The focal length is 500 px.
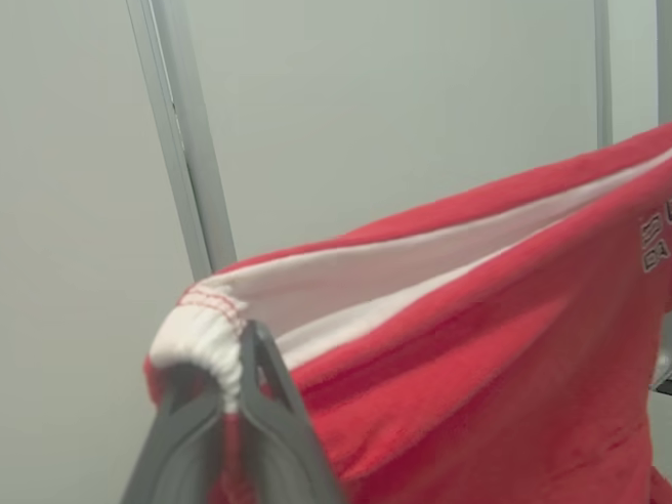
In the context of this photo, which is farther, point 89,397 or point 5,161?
point 89,397

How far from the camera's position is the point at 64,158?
51.8 cm

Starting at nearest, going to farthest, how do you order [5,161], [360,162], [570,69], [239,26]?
[5,161] < [239,26] < [360,162] < [570,69]

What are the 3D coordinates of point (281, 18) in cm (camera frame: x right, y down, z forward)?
(-7.4, -30.6, 68.9)

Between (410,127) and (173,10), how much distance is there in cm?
42.9

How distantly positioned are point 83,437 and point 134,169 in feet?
1.072

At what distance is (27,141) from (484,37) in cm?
74.9

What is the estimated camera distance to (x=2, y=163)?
0.473 meters

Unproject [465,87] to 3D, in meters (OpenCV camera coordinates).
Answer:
(0.210, -0.272, 0.922)

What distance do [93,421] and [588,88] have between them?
3.548 ft

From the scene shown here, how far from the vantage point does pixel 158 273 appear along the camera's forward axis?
1.975ft

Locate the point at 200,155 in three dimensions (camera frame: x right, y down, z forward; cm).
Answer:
(-17.2, -12.4, 63.7)

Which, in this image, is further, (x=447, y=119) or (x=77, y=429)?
(x=447, y=119)

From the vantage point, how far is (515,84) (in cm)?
98.1

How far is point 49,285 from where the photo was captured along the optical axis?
0.509 metres

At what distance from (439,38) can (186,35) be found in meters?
0.459

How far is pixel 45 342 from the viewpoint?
50.7 cm

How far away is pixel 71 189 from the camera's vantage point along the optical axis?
52.4 centimetres

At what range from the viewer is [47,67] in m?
0.500

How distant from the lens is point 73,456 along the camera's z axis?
0.528 meters

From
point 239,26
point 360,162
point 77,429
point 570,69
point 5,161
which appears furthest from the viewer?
point 570,69

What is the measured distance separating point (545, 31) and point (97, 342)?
36.92 inches

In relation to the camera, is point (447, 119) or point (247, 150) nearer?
point (247, 150)
